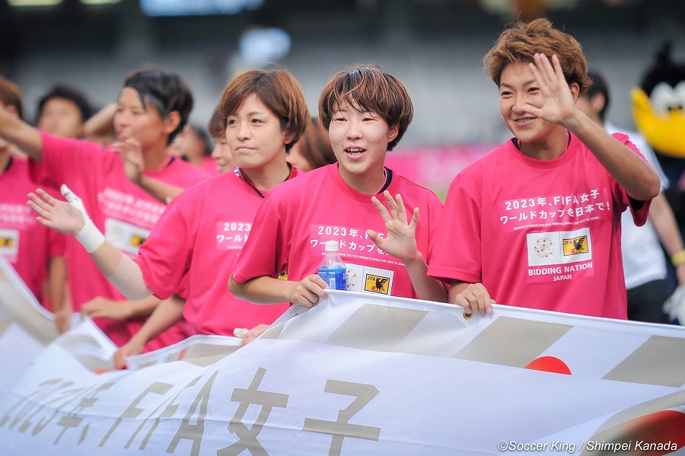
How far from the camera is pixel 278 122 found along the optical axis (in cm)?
727

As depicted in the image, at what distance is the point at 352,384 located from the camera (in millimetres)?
5574

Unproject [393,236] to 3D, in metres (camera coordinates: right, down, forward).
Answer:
(0.18, 0.03, 5.68)

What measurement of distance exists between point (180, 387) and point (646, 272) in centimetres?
449

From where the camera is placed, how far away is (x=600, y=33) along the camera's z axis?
50.2 m

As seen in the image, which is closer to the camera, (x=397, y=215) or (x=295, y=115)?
(x=397, y=215)

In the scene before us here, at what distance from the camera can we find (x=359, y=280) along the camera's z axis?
19.9 ft

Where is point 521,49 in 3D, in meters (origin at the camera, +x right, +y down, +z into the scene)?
(0.65, -0.65, 5.95)

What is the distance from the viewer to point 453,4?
50375 mm

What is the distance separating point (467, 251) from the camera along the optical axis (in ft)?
19.5

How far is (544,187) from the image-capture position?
602cm

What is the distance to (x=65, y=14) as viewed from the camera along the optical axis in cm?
4950

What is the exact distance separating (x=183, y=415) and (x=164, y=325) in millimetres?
2063

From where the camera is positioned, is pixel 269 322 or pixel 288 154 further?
pixel 288 154

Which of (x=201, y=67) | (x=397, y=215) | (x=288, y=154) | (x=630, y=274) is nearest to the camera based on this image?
(x=397, y=215)

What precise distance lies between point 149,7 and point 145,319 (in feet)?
136

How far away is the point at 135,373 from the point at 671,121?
27.6ft

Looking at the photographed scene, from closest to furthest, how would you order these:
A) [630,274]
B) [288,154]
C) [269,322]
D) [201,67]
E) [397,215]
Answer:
[397,215], [269,322], [288,154], [630,274], [201,67]

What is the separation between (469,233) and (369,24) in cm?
4528

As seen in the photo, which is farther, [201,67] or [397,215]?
[201,67]

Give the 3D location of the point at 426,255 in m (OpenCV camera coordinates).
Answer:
(0.32, 0.10, 6.21)

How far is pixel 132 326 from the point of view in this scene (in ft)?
30.0

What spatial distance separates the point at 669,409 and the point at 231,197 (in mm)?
2792
